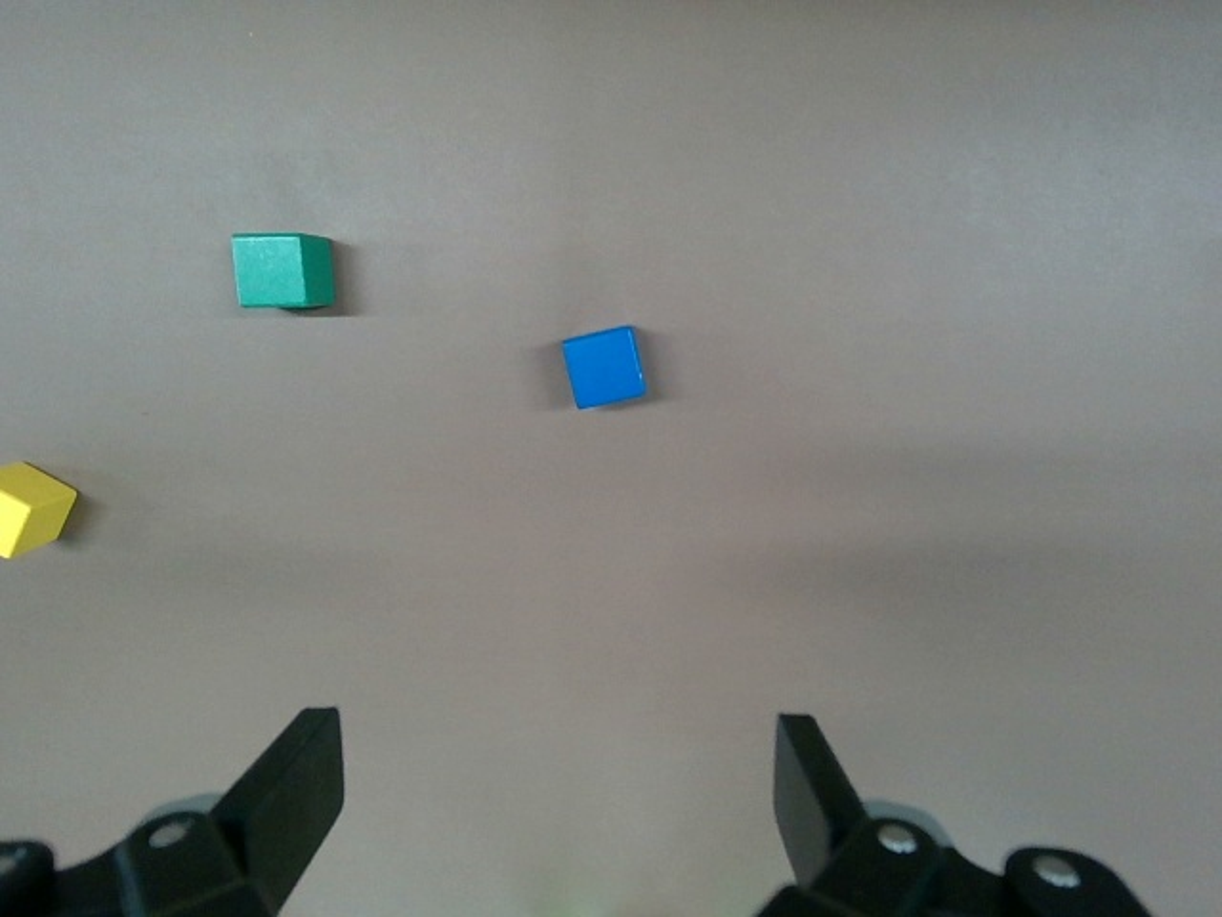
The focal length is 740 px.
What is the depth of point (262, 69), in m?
0.52
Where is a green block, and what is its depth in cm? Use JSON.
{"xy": [281, 268], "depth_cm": 49.9}
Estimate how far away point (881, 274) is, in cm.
54.2
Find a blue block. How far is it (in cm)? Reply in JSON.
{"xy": [604, 358], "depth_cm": 51.2}
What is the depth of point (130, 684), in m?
0.63
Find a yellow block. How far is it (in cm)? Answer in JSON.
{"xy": [35, 505], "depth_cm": 55.5}
